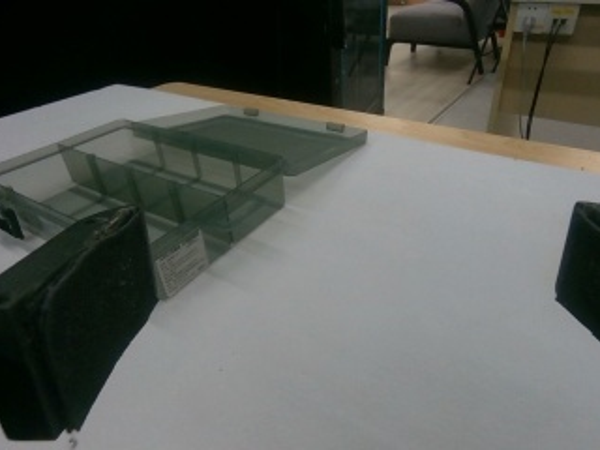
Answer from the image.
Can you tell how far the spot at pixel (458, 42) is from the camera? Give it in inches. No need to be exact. 93 in.
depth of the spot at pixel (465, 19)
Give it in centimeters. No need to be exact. 228 cm.
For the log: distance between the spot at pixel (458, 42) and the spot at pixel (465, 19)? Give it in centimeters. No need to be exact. 13 cm.
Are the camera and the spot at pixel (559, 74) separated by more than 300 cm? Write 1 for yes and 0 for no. 0
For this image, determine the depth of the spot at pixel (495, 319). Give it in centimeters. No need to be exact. 21 cm.
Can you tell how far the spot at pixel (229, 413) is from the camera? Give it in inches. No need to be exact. 7 in.
